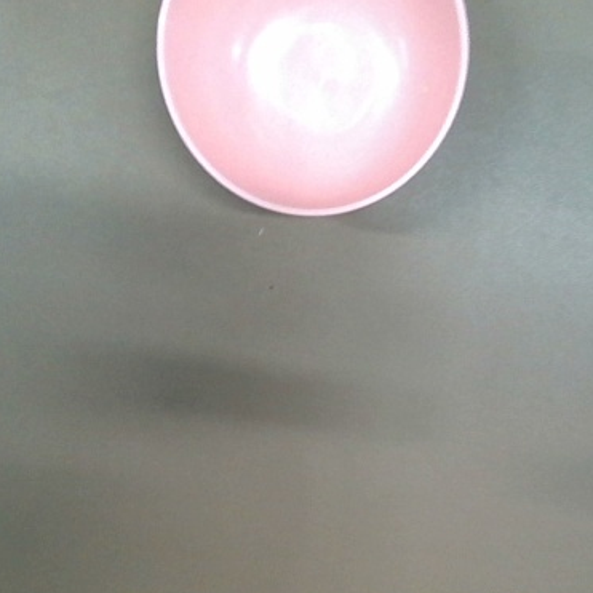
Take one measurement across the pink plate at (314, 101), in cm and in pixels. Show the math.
True size: about 13.1 cm
Edge pixels: (168, 106), (457, 106)
Size in the image = 457 - 168 = 289 px
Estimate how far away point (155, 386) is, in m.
0.369
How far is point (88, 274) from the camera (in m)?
0.354
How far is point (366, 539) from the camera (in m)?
0.388
